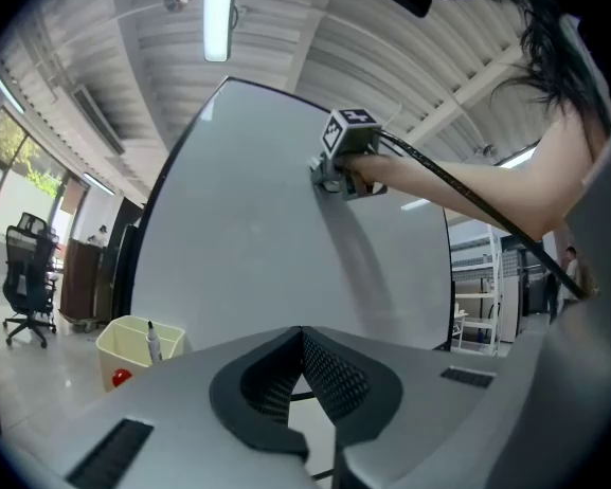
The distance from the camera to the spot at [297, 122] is 41.5 centimeters.
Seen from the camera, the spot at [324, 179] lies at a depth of 33.3 centimeters.
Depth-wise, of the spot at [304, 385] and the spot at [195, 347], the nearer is the spot at [195, 347].
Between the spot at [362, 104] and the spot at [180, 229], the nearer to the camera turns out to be the spot at [180, 229].
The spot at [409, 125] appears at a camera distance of 148.4 centimeters.
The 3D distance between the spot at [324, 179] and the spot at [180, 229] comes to 30.7 centimeters.
